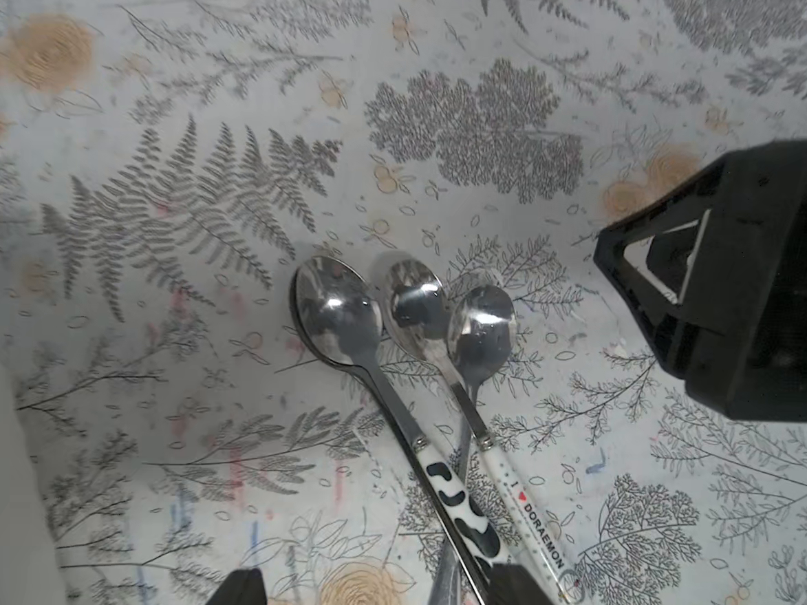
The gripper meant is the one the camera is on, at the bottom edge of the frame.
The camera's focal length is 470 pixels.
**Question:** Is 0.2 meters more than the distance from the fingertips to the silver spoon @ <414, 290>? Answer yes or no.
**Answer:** Yes.

